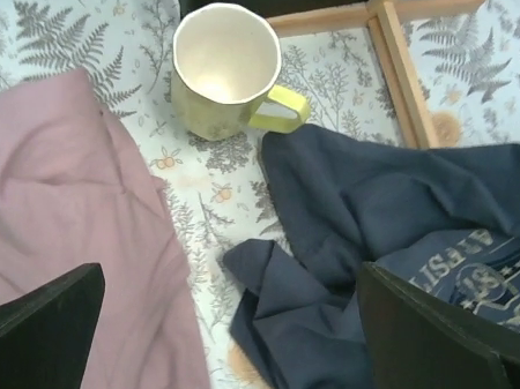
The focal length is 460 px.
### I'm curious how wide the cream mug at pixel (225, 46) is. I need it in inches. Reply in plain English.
The width of the cream mug at pixel (225, 46) is 3 inches.

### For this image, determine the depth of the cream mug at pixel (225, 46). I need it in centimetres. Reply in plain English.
The cream mug at pixel (225, 46) sits 36 centimetres from the camera.

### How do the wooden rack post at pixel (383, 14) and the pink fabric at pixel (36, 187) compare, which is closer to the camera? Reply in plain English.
Between the wooden rack post at pixel (383, 14) and the pink fabric at pixel (36, 187), the lens is nearest to the pink fabric.

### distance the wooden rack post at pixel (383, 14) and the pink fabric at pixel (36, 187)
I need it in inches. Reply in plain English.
The distance of the wooden rack post at pixel (383, 14) from the pink fabric at pixel (36, 187) is about 15 inches.

